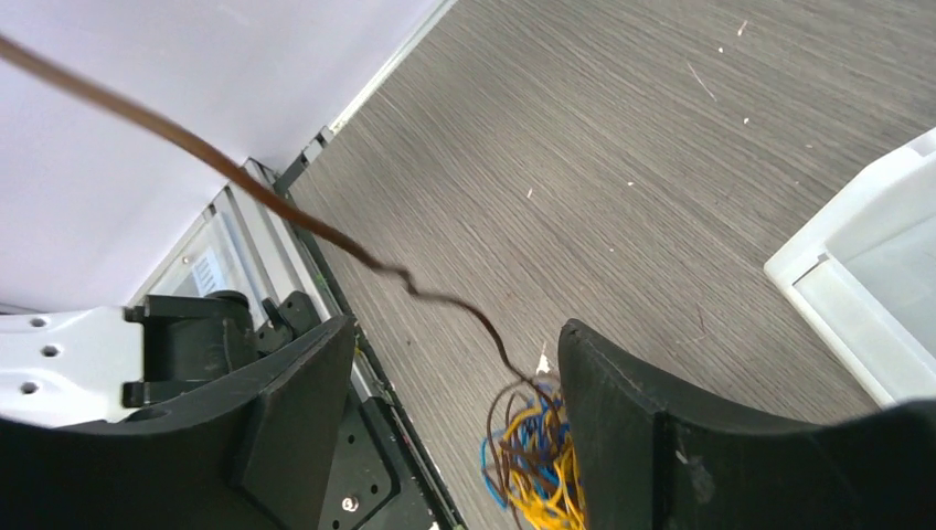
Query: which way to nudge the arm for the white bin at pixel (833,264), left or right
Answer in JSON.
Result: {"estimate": "right"}
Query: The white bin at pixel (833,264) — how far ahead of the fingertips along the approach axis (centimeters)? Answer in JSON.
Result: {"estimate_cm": 4.7}
